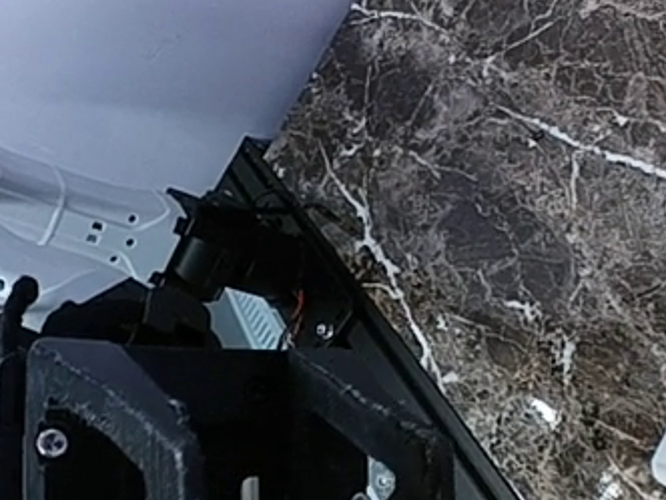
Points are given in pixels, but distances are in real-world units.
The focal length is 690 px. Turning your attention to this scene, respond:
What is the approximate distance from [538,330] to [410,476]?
32.8 centimetres

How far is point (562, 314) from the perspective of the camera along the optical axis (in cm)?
41.2

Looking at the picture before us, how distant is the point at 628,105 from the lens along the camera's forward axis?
1.345ft

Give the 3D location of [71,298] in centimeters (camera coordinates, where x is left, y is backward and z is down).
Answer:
(11.7, -29.2, 2.2)

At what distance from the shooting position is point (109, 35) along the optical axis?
643 millimetres

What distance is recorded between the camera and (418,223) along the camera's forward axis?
0.533 metres

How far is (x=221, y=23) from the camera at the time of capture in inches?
26.92

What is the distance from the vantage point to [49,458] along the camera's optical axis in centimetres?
13.8

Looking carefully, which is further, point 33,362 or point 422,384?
point 422,384

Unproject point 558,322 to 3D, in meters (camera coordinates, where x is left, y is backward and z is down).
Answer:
(-0.141, -0.413, 0.045)

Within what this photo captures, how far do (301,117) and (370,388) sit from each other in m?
0.585

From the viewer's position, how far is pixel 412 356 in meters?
0.500

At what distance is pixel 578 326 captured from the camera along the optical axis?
40.1cm

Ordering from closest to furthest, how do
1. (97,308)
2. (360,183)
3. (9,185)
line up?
(97,308) → (9,185) → (360,183)

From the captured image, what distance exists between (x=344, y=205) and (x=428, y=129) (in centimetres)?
10.8

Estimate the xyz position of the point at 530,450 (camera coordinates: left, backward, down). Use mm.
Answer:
(-124, -402, 123)

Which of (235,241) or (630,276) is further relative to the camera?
(235,241)

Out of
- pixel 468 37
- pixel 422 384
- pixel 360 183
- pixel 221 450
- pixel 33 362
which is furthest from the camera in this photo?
pixel 360 183

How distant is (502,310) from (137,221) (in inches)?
10.35

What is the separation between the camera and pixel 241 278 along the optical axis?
1.893 feet

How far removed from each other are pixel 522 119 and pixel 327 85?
261mm

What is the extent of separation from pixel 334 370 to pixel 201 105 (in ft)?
2.012

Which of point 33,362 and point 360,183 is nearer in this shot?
point 33,362
